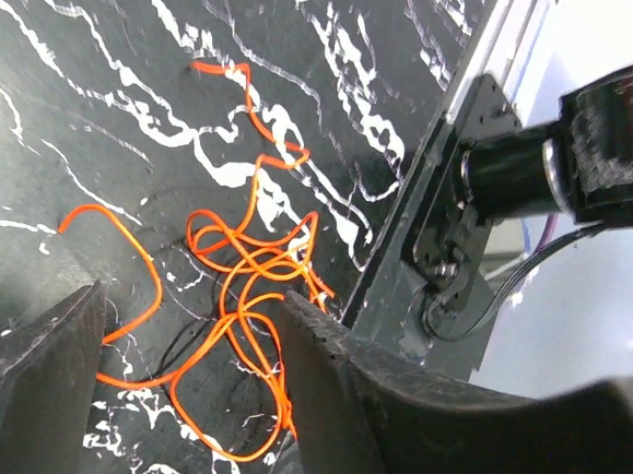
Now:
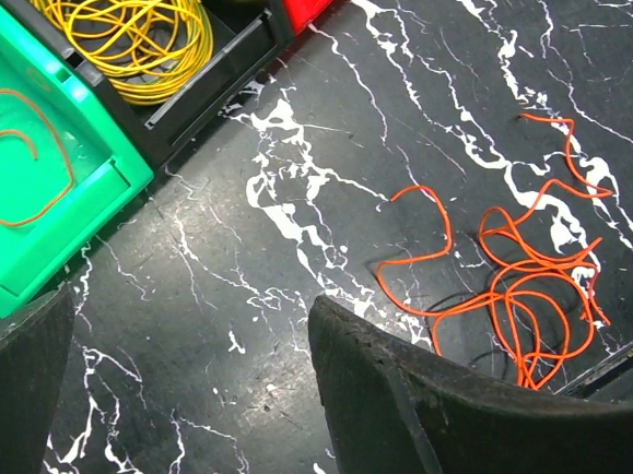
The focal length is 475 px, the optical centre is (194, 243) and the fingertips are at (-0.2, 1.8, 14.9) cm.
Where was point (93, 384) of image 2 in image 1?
out of view
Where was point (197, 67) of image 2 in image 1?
out of view
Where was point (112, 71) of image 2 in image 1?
out of view
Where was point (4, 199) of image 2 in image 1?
out of view
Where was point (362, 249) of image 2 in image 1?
[40, 324]
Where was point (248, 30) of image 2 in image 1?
out of view
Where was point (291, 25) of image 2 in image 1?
out of view
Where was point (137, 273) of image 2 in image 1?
out of view
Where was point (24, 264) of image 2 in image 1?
out of view
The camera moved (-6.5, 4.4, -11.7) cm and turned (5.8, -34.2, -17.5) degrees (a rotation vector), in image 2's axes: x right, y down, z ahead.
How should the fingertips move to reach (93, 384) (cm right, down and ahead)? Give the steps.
In image 1: out of view, so can't triangulate
Depth by eye ≈ 29.3 cm
Right of the camera = (x − centre x) × depth / focal length = (93 − 194) × 29.3 / 475 = -6.2 cm
Down from the camera = (y − centre y) × depth / focal length = (384 − 243) × 29.3 / 475 = 8.7 cm
Offset = (right, down, depth) − fingertips = (-6.2, 8.7, 29.3) − (-0.2, 1.8, 14.9) = (-6.0, 6.9, 14.4) cm
Between the fingers? no
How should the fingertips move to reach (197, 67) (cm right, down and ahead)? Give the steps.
In image 1: out of view, so can't triangulate
Depth by eye ≈ 30.0 cm
Right of the camera = (x − centre x) × depth / focal length = (197 − 194) × 30.0 / 475 = 0.2 cm
Down from the camera = (y − centre y) × depth / focal length = (67 − 243) × 30.0 / 475 = -11.1 cm
Offset = (right, down, depth) − fingertips = (0.2, -11.1, 30.0) − (-0.2, 1.8, 14.9) = (0.4, -12.9, 15.1) cm
Between the fingers? no
